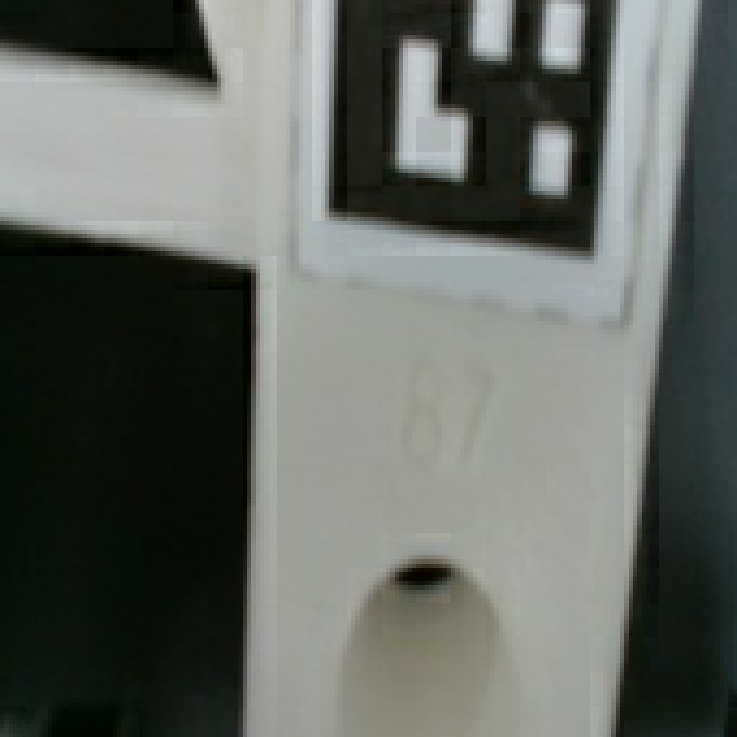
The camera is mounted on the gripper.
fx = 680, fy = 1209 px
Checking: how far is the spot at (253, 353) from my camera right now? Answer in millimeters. Roughly 84 millimeters.
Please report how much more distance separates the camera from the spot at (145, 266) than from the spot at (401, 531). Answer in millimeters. The spot at (145, 266) is 28 millimeters farther back.
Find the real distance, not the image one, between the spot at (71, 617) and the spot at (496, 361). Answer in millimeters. I'd say 63 millimeters.
